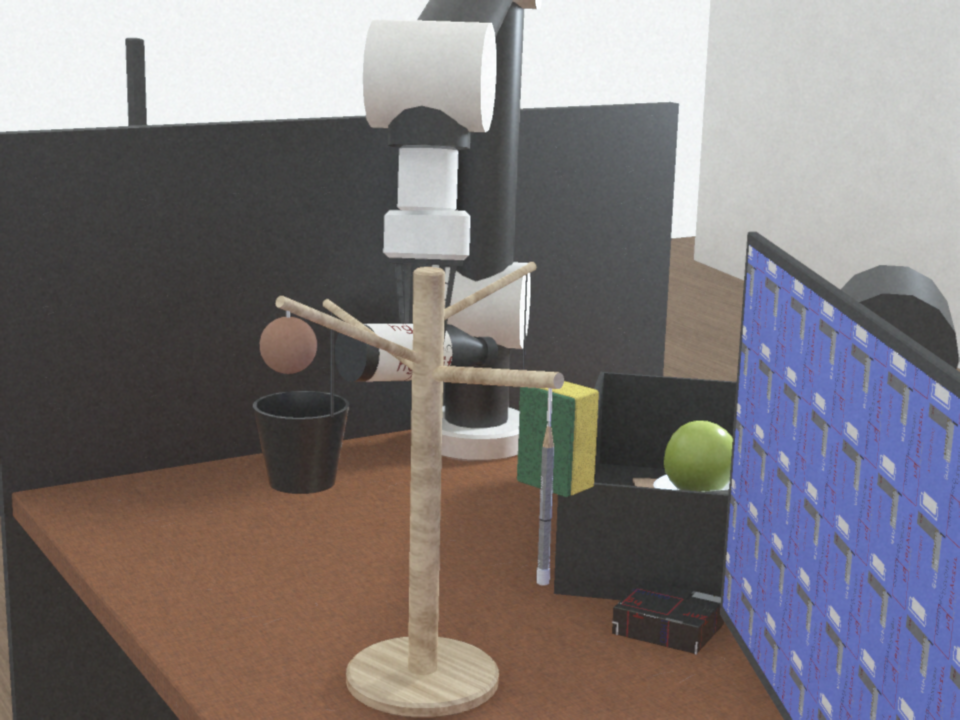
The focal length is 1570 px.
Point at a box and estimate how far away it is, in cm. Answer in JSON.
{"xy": [668, 616], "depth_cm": 146.5}
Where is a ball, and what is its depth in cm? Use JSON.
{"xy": [288, 345], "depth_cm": 116.4}
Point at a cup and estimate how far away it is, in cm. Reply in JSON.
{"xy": [301, 441], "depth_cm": 140.0}
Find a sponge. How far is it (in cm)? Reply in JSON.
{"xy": [566, 434], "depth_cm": 138.4}
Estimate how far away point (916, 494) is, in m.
0.869
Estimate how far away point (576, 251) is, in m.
2.135
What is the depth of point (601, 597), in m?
1.568
